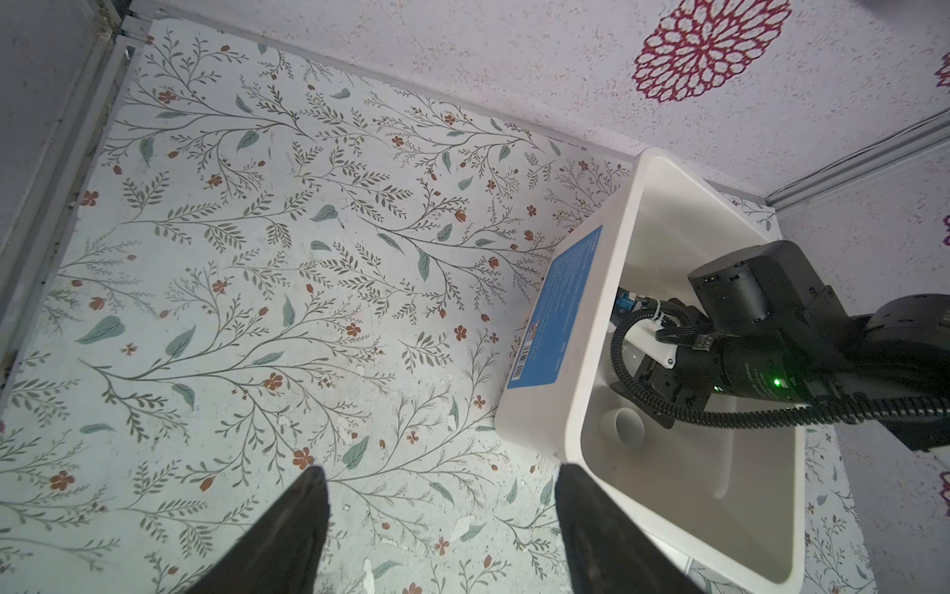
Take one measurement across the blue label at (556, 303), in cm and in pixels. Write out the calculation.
Actual size: about 17.7 cm
Opposite edges: (531, 385), (576, 243)
Apparent size = sqrt((576 - 531)^2 + (385 - 243)^2) = 149 px
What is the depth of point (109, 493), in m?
0.275
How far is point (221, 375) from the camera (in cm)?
32.2
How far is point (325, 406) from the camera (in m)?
0.343
